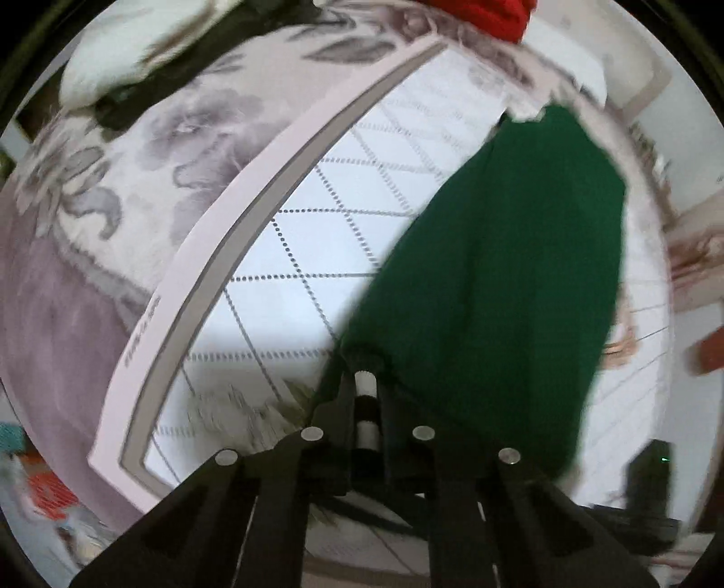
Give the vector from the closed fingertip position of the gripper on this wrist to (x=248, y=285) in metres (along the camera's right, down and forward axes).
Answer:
(-0.089, -0.050, 0.071)

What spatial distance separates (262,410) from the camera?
18.6cm

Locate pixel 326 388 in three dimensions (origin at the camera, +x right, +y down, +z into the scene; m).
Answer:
(-0.027, 0.062, 0.198)

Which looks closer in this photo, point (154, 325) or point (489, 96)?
point (154, 325)

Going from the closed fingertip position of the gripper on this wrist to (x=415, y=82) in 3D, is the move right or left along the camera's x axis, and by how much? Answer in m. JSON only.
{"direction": "right", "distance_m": 0.074}

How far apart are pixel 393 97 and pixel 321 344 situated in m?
0.302

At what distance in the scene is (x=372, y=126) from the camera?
0.252 m

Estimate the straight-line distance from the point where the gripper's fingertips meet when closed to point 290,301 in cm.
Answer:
10.1

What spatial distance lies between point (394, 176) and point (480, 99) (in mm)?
267

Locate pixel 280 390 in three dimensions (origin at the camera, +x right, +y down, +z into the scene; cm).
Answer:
(-6.1, 6.2, 19.2)

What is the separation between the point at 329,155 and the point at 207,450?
0.906 ft

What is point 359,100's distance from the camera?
26.8cm

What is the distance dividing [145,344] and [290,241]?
0.152 metres

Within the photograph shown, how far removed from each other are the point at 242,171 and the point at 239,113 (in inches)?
4.00

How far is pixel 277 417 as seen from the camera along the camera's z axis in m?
0.187

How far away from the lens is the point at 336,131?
0.250 meters

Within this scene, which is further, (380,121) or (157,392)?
(380,121)

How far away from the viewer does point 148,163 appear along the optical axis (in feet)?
0.669

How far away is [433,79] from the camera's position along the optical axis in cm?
30.8

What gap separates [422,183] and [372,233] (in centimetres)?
8.1

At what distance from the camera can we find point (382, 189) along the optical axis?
243 millimetres

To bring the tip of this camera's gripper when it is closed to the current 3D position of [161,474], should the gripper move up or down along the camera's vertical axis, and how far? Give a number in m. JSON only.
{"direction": "down", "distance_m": 0.104}

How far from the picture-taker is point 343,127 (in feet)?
0.829

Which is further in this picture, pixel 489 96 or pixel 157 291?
pixel 489 96

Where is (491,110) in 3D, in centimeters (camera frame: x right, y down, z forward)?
(20.3, -31.0, 32.5)
